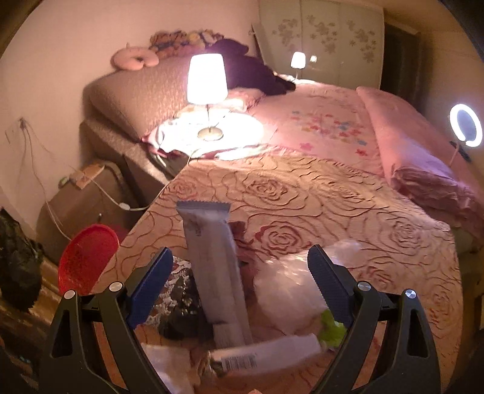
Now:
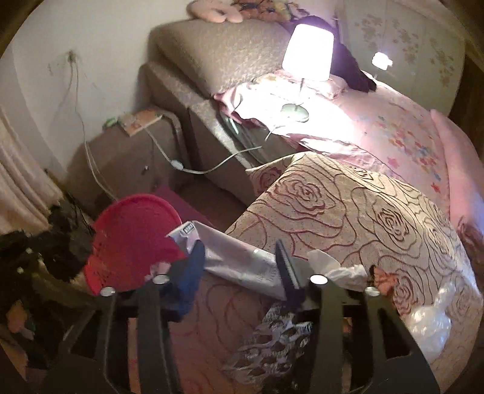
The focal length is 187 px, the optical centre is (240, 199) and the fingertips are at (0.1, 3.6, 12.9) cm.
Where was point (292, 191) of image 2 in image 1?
[173, 190]
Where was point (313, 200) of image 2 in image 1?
[188, 192]
